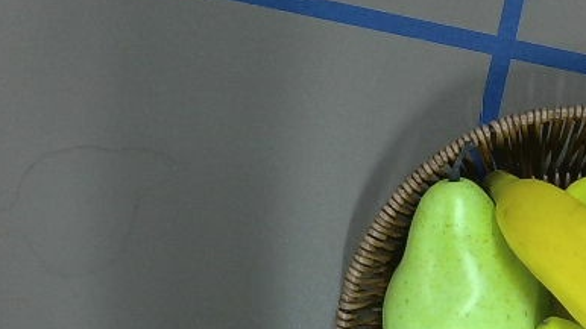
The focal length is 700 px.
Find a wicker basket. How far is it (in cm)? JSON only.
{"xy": [557, 146], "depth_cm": 33.8}
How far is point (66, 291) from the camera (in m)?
0.364
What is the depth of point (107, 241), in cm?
36.3
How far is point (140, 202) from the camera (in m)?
0.362
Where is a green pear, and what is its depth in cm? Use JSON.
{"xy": [466, 307], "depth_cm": 29.1}
